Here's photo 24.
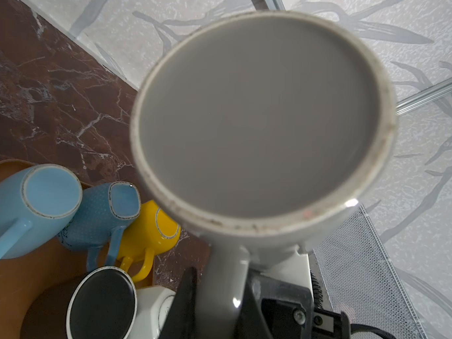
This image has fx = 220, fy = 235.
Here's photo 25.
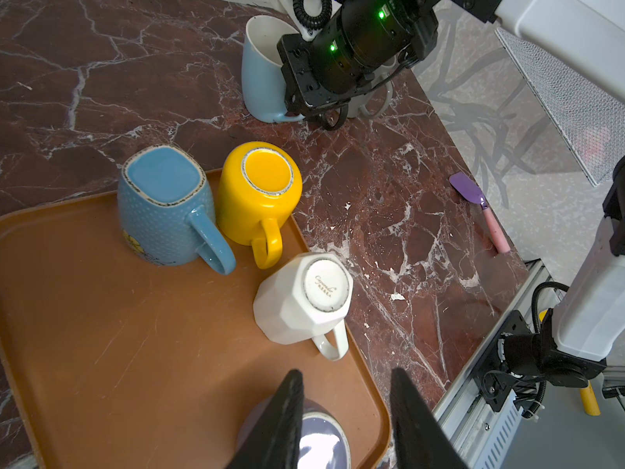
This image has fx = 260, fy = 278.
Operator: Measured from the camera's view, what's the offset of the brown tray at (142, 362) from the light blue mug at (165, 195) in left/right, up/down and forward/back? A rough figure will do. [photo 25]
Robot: 2 inches to the left, 5 inches down, 2 inches forward
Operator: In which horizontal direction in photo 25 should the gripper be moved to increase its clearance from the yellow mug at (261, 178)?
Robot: Right
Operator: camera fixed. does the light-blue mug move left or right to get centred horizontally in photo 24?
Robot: Right
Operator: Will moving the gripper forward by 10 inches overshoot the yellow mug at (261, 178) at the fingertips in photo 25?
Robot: Yep
